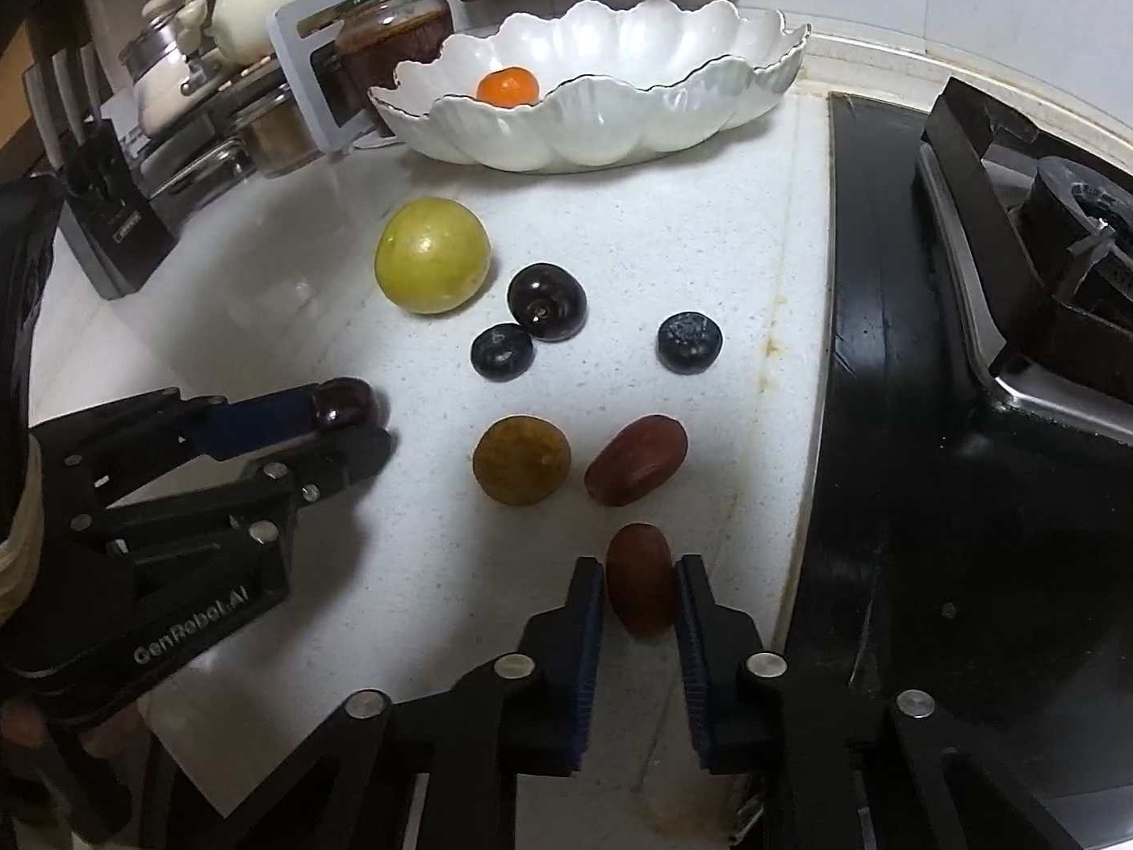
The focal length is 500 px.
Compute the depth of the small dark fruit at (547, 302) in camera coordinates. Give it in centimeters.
16.4 cm

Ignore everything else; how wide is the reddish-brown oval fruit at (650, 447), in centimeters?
1.8 cm

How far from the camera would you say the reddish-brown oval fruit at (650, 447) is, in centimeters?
13.6 cm

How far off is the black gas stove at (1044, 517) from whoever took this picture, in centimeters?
11.7 cm

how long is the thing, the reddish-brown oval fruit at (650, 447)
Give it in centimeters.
3.2 cm

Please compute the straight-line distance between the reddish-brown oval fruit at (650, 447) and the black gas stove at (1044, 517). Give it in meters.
0.129 m

